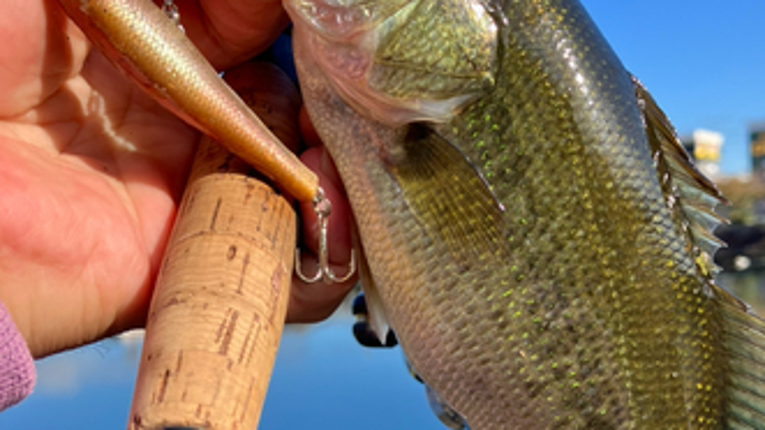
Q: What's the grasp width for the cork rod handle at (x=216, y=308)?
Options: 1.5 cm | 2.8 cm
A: 2.8 cm
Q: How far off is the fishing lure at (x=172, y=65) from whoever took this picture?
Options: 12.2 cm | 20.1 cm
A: 20.1 cm
